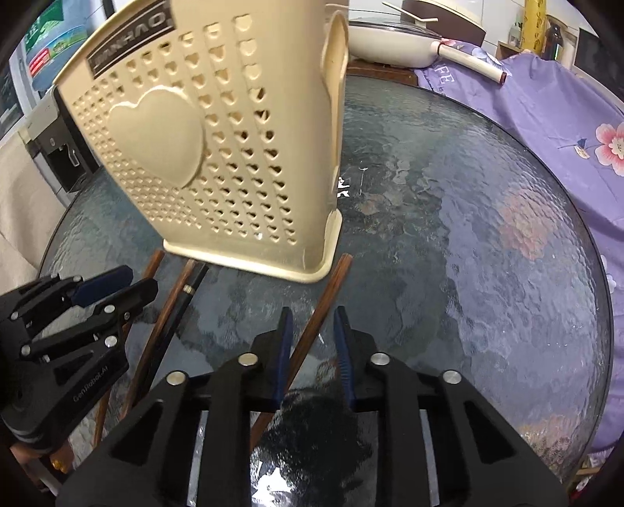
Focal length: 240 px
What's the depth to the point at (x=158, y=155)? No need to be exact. 8 cm.
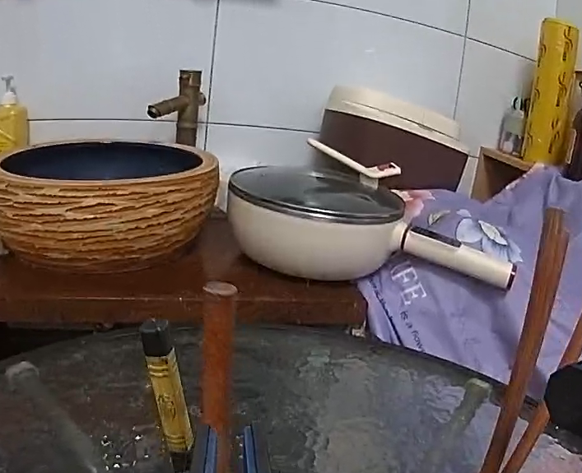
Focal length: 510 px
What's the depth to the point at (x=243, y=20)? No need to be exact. 100 cm.
